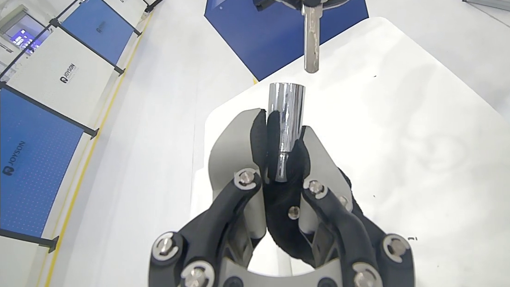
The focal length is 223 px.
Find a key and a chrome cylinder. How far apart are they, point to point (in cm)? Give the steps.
Key: pixel (311, 35), depth ≈ 10.8 cm
Chrome cylinder: pixel (286, 113), depth ≈ 10.9 cm
Offset across the image ≈ 4.0 cm
Depth offset = 10.9 - 10.8 = 0.1 cm
Straight-line distance = sqrt(offset across the image^2 + depth offset^2) = sqrt(4.0^2 + 0.1^2) = 4.0 cm
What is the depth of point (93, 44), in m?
3.485
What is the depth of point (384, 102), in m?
0.436
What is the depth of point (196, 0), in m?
3.850
